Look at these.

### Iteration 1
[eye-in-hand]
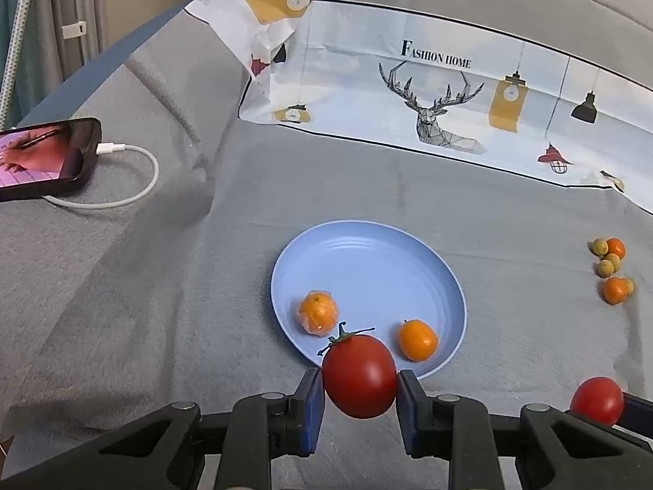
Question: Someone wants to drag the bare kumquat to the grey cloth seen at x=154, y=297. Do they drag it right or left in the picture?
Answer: left

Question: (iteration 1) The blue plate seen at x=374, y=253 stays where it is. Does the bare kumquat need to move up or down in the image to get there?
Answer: up


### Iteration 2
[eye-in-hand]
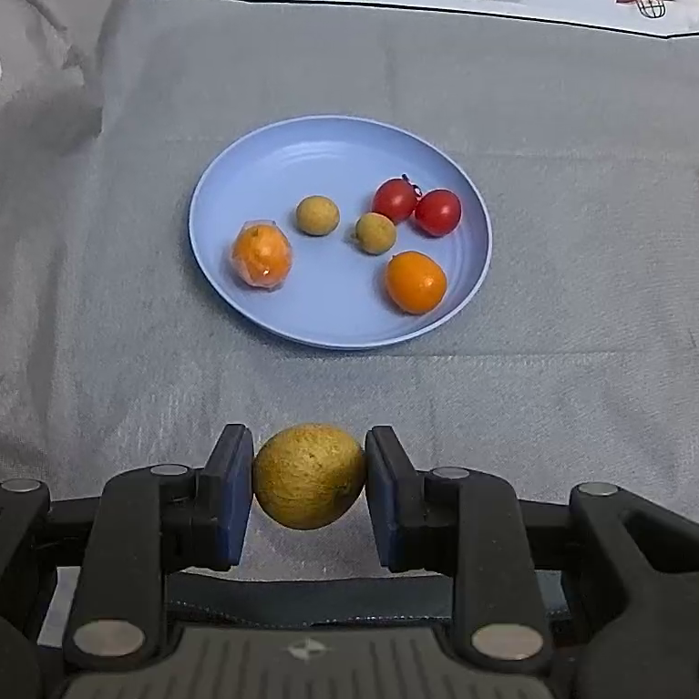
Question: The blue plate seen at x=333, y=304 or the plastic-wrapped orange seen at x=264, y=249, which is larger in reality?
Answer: the blue plate

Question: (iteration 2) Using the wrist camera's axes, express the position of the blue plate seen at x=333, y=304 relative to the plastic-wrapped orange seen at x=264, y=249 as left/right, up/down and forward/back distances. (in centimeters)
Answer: right by 4.2 centimeters, down by 3.2 centimeters, forward by 1.9 centimeters

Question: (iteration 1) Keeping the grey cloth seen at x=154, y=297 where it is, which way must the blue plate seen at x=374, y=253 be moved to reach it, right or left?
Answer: left

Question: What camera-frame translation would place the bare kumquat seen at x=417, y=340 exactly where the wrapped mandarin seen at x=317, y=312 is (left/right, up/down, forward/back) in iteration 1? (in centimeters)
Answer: left by 8.8 centimeters, up by 2.6 centimeters, back by 1.5 centimeters

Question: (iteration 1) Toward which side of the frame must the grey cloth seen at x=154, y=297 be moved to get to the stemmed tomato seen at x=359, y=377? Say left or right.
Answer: right

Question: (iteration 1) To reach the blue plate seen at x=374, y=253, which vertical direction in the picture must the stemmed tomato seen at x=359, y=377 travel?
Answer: up

